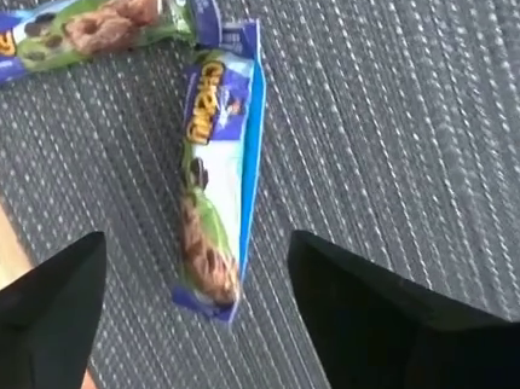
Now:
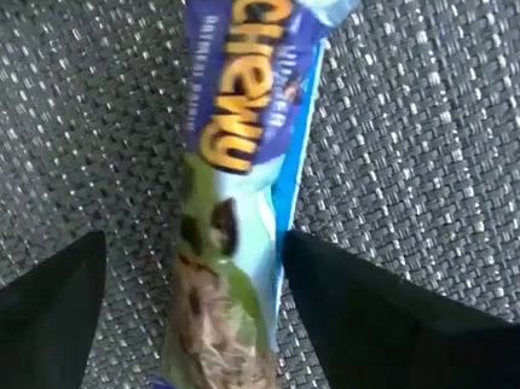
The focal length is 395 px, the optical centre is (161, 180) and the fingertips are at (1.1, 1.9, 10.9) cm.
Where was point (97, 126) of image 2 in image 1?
[146, 131]
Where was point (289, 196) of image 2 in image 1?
[253, 171]
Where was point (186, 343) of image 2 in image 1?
[184, 246]
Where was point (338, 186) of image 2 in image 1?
[284, 168]
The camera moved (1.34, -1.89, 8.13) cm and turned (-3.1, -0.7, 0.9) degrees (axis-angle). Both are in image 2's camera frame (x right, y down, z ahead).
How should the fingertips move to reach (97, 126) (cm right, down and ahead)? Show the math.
Same point in image 1: (146, 131)
Lens distortion: small
Without the rotation = (146, 131) rotated by (3.1, 0.7, -0.9) degrees = (150, 109)
Shift in x = 150 − 97 = 53 px
Pixels from centre = 150 − 161 = -11 px
Depth = (focal length × move right − pixels from centre × move ahead) / shift = (395 × 1.34 − (-11) × 8.13) / 53 = (529.3 − (-89.43)) / 53 = 618.73 / 53 = 11.7 cm
Right of the camera = (x − centre x) × depth / focal length = (97 − 161) × 11.7 / 395 = -1.9 cm
Down from the camera = (y − centre y) × depth / focal length = (126 − 180) × 11.7 / 395 = -1.6 cm
Offset = (right, down, depth) − fingertips = (-1.9, -1.6, 11.7) − (1.1, 1.9, 10.9) = (-3.0, -3.5, 0.8) cm
Between the fingers? no
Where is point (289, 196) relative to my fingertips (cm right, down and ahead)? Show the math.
Same point in image 1: (253, 171)
Lens distortion: small
Without the rotation = (253, 171) rotated by (3.1, 0.7, -0.9) degrees = (258, 148)
Shift in y = 148 − 196 = -48 px
Pixels from centre = 148 − 180 = -32 px
Depth = (focal length × move down − pixels from centre × move ahead) / shift = (395 × (-1.89) − (-32) × 8.13) / (-48) = (-746.55 − (-260.16)) / (-48) = -486.39 / (-48) = 10.1 cm
Right of the camera = (x − centre x) × depth / focal length = (289 − 161) × 10.1 / 395 = 3.3 cm
Down from the camera = (y − centre y) × depth / focal length = (196 − 180) × 10.1 / 395 = 0.4 cm
Offset = (right, down, depth) − fingertips = (3.3, 0.4, 10.1) − (1.1, 1.9, 10.9) = (2.2, -1.5, -0.8) cm
Between the fingers? maybe
